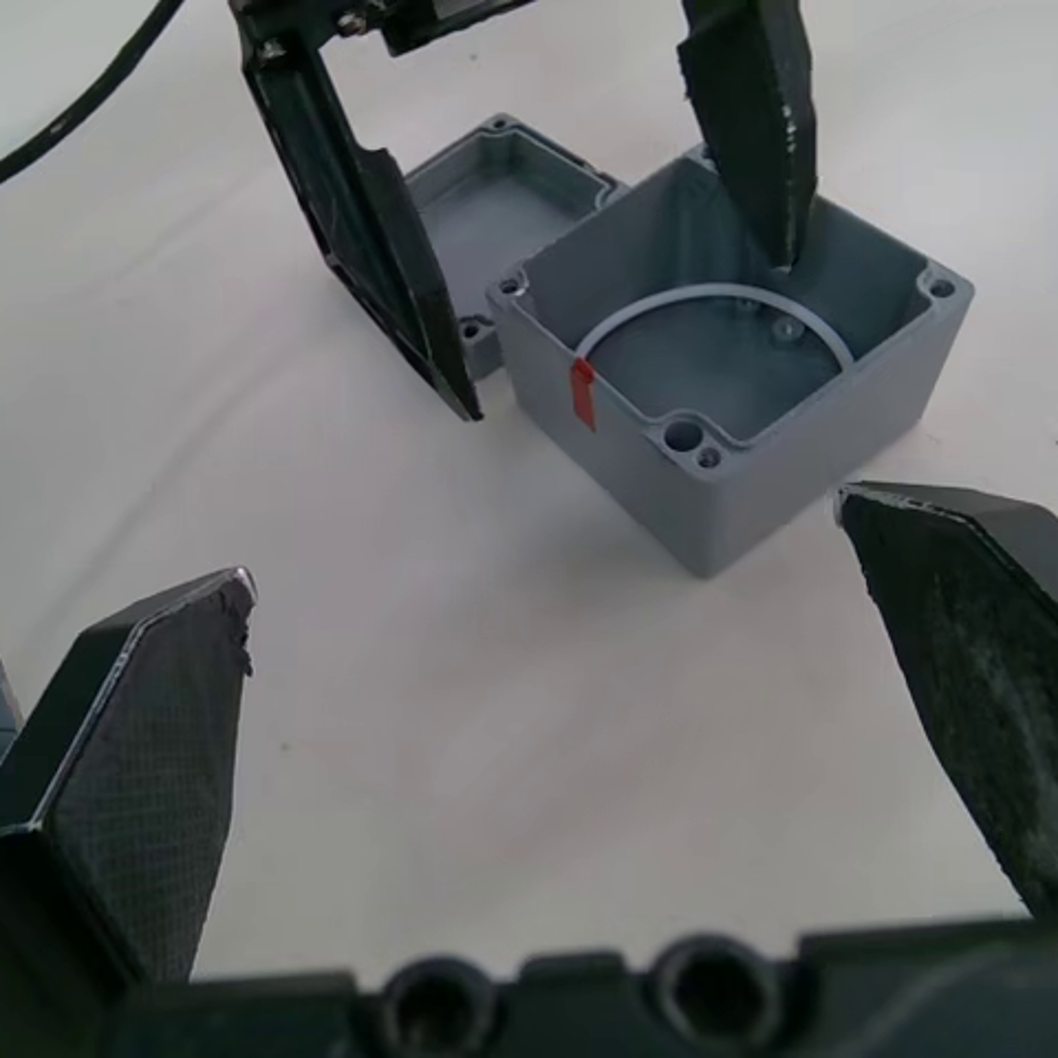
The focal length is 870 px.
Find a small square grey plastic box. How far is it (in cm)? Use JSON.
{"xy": [706, 364], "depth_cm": 21.8}
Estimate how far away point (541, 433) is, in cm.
22.3
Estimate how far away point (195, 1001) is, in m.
0.051
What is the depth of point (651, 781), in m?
0.172
